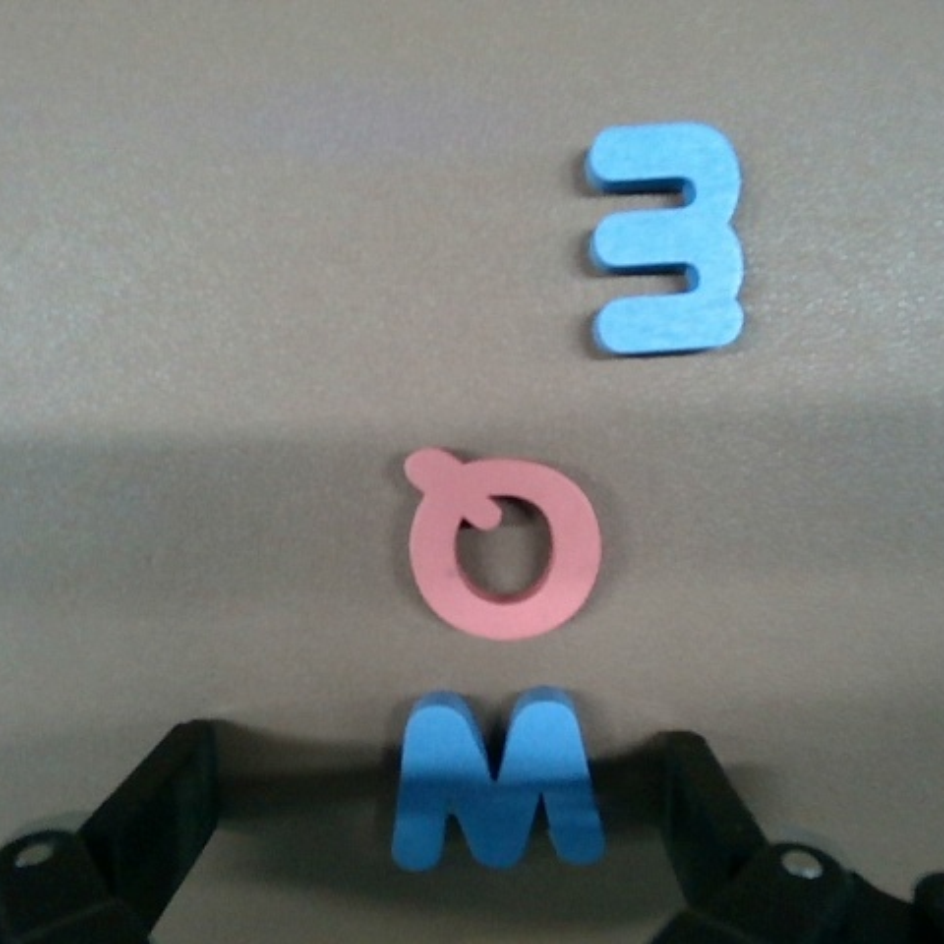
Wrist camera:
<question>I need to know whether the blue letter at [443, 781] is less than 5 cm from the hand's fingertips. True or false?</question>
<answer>true</answer>
